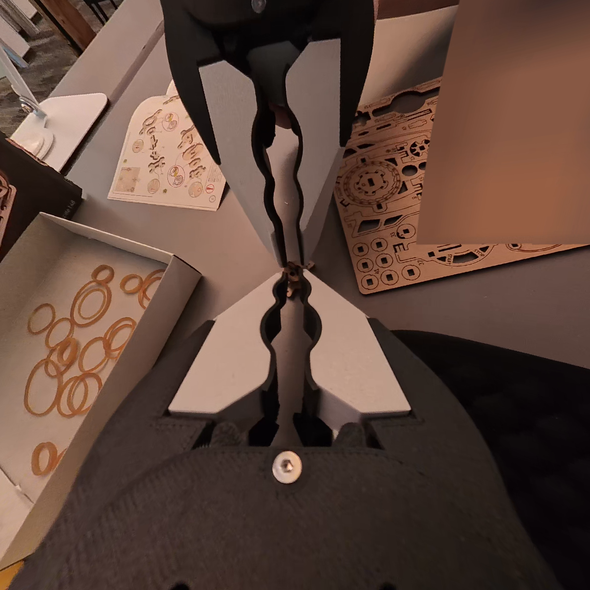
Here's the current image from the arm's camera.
### What is the depth value of the grey tabletop at (242, 230)?
(A) 20.0 cm (B) 10.6 cm (C) 5.6 cm
(A)

### i need the depth for the dark box at (35, 191)
(A) 15.6 cm (B) 10.5 cm (C) 23.3 cm (D) 7.0 cm
(C)

### Is the illustrated instruction sheet at (166, 166) farther from the camera than the point at (155, 462), or is it the other way around?
(A) the point at (155, 462) (B) the illustrated instruction sheet at (166, 166)
(B)

### How much depth separates the point at (352, 62) from the open white cardboard box at (178, 265)?
(A) 2.6 cm (B) 4.0 cm (C) 6.2 cm
(C)

### How distant is the dark box at (35, 191) from the grey tabletop at (242, 230)?
(A) 44.1 cm (B) 14.4 cm (C) 30.4 cm (D) 20.9 cm
(D)

### Which lies at a shorter distance from the camera: the point at (1, 116) or the point at (178, 280)?
(A) the point at (1, 116) (B) the point at (178, 280)
(B)

### Can you tell how far the point at (44, 310) is from the camera?
(A) 11.2 cm (B) 22.4 cm (C) 15.9 cm
(B)

